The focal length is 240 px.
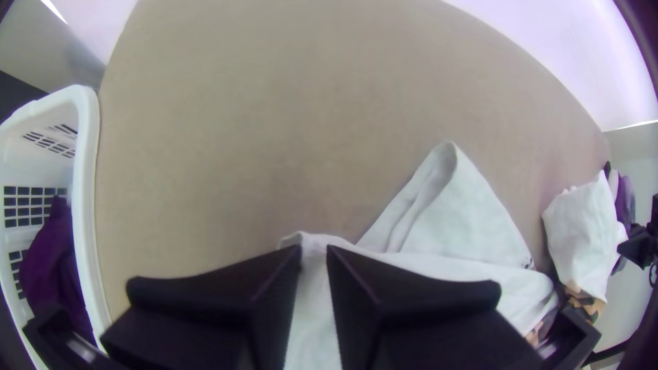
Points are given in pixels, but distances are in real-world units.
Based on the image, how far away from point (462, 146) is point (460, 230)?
67 mm

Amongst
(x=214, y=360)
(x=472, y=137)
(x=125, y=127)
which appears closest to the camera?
(x=214, y=360)

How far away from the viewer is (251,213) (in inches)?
5.56

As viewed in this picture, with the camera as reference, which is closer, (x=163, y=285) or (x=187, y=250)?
(x=163, y=285)

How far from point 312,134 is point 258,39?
85mm

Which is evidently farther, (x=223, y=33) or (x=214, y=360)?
(x=223, y=33)

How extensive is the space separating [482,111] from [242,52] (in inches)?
8.13

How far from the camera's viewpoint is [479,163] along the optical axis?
16.2 cm

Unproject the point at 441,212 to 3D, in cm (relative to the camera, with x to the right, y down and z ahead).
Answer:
(8.8, 1.6, 14.5)

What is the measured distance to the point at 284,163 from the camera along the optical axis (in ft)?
0.473

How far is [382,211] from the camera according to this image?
150mm

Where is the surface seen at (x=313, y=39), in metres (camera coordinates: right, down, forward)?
(0.001, -0.110, 0.149)

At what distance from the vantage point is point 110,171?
129 millimetres

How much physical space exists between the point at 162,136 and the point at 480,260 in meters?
0.253

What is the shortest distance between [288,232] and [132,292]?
107 millimetres

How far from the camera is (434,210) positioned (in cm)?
14.6

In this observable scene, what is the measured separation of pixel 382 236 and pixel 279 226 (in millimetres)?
67

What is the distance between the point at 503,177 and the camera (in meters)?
0.166

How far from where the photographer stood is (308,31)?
0.487ft

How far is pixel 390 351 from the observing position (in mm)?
37

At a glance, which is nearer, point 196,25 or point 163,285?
point 163,285

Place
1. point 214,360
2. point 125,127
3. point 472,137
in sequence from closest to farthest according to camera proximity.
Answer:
point 214,360 < point 125,127 < point 472,137

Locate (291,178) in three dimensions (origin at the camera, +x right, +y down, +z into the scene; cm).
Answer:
(-1.3, -0.7, 14.4)
